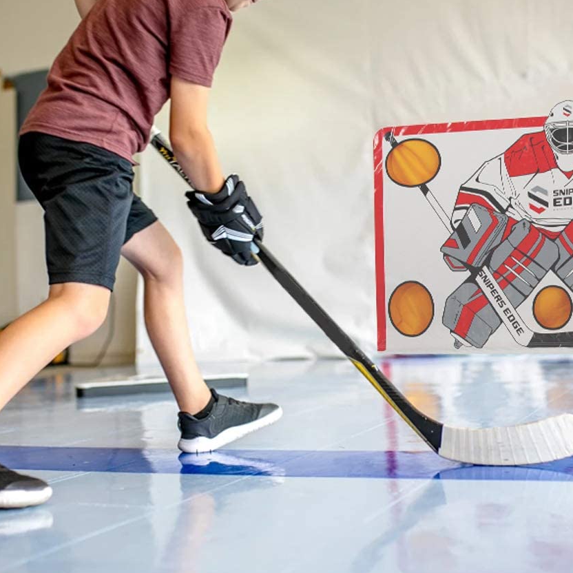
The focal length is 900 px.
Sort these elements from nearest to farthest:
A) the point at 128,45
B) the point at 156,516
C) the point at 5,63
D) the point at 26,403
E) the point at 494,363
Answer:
the point at 156,516 → the point at 128,45 → the point at 26,403 → the point at 494,363 → the point at 5,63

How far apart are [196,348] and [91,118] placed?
312cm

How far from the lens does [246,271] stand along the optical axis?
4.38 metres

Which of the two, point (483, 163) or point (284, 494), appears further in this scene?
point (483, 163)

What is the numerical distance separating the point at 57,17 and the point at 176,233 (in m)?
1.47

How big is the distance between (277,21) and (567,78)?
1408mm

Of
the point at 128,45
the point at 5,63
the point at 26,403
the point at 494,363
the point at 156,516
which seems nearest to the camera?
the point at 156,516

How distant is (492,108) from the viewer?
3851 millimetres

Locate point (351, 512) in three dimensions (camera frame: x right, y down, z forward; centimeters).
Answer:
(8, 28, 113)

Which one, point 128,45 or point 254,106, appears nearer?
point 128,45

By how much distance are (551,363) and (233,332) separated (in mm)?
1643

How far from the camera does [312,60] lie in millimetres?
4232

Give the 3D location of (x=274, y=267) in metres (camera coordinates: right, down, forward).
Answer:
(-0.02, -0.03, 1.65)

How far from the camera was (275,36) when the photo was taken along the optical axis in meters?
4.32

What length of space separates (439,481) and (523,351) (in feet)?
1.94

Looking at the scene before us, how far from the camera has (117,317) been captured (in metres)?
4.78

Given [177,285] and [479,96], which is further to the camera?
[479,96]

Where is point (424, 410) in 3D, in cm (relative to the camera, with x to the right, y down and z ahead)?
(33, 29, 213)

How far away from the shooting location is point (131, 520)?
44.1 inches

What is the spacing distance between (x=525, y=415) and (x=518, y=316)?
10.1 inches

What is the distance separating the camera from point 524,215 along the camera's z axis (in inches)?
71.6

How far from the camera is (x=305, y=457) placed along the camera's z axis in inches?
60.5

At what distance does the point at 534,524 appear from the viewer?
3.40 feet
